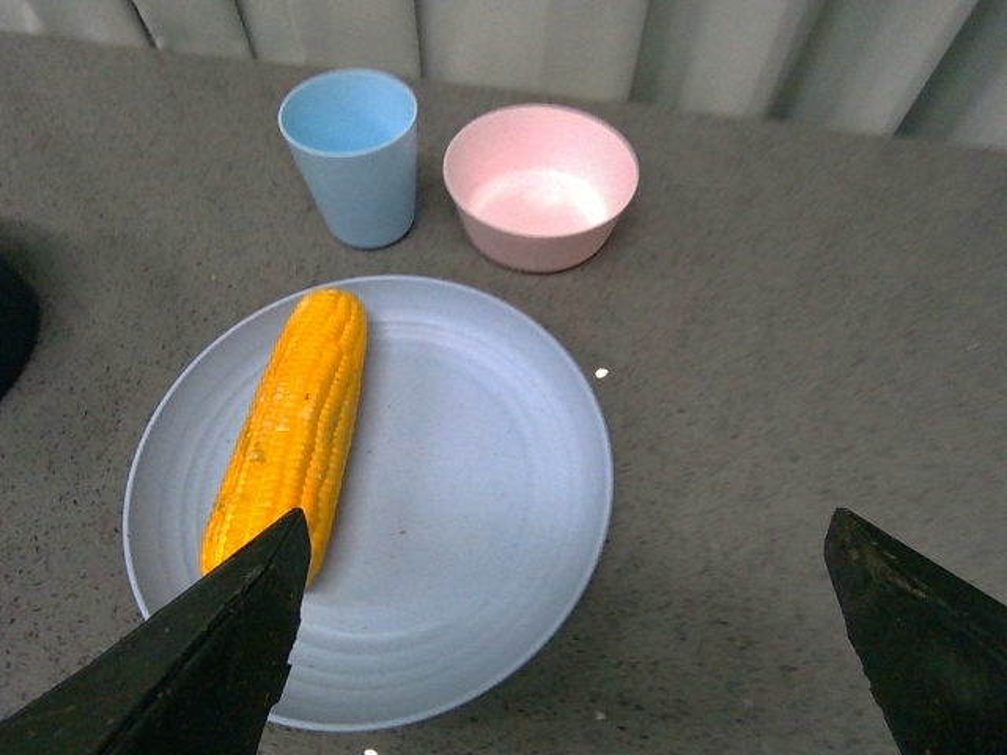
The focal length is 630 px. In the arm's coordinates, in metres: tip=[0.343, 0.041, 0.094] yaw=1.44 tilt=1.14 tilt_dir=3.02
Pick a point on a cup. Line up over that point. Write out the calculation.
Cup: at (348, 121)
Spot straight below the gripper: (528, 711)
Gap right in the image ≈ -0.106 m
Gap up in the image ≈ 0.311 m
Image right, in the arm's axes = (cos(yaw), sin(yaw)) = (cos(1.44), sin(1.44)) = (0.130, 0.991)
Image up, in the arm's axes = (-sin(yaw), cos(yaw)) = (-0.991, 0.130)
Move = gap right × image right + gap up × image up = -0.106 × (0.130, 0.991) + 0.311 × (-0.991, 0.130) = (-0.322, -0.065) m
Goal = tip + move = (0.343, 0.041) + (-0.322, -0.065) = (0.021, -0.024) m
Distance to move = √((-0.322)² + (-0.065)²) = 0.328 m
Lined up already (within 0.02 m)? 0.328 ≥ 0.02, so no
